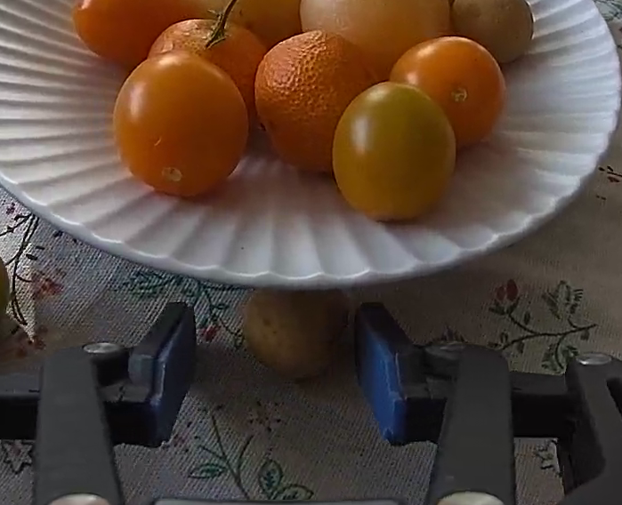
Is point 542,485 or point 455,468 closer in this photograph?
point 455,468

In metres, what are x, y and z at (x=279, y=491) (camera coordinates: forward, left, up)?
(0.110, 0.005, -0.042)

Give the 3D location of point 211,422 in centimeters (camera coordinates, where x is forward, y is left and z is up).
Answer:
(11.7, 1.8, -3.1)

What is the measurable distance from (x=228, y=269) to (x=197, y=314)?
3.4 centimetres

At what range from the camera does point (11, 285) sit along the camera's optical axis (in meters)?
0.128

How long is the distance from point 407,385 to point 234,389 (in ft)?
0.143

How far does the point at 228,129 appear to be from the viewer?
116 mm

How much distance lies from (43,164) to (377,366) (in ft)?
0.229

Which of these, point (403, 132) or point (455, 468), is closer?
point (455, 468)

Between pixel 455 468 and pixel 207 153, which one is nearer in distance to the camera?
pixel 455 468

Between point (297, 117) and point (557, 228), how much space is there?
67mm

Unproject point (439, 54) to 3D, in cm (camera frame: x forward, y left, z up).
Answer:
(12.2, -2.5, 3.8)

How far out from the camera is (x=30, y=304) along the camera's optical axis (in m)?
0.125

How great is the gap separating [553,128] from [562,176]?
0.019m

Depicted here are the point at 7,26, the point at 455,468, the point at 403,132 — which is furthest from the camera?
the point at 7,26

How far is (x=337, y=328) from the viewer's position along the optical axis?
0.120m

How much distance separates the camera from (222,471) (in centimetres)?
11.1

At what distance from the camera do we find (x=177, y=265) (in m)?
0.098

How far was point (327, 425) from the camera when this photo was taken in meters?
0.118

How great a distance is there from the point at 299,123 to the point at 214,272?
0.127 feet

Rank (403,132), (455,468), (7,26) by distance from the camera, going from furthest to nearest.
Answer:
(7,26), (403,132), (455,468)

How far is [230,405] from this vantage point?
0.391 feet

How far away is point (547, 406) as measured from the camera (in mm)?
84
